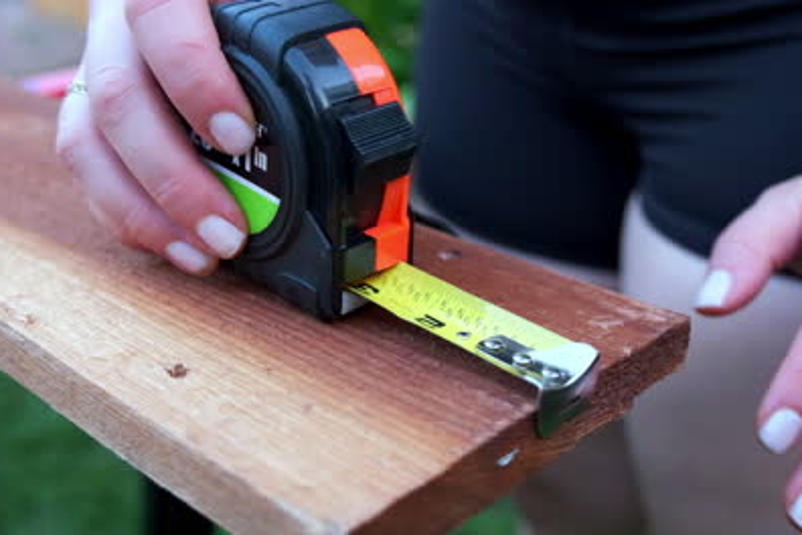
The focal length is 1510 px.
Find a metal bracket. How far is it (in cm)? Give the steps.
Location: (549, 375)
Endpoints: (487, 339), (586, 404)
Span in pixels = √((586 - 487)² + (404 - 339)²) = 118 px
Actual span ≈ 3.0 cm
Distance from the camera = focal length × actual span / span in pixels = 1510 × 3.0 / 118 = 38.4 cm
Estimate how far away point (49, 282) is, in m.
0.44
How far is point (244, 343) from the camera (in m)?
0.41
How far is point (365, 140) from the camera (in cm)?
40.0
